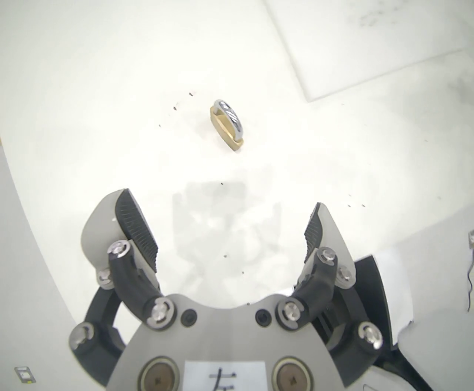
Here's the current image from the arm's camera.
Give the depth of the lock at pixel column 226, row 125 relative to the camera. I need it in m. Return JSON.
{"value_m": 0.178}
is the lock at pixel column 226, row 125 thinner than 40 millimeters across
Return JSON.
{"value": true}
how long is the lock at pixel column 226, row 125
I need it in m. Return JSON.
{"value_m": 0.050}
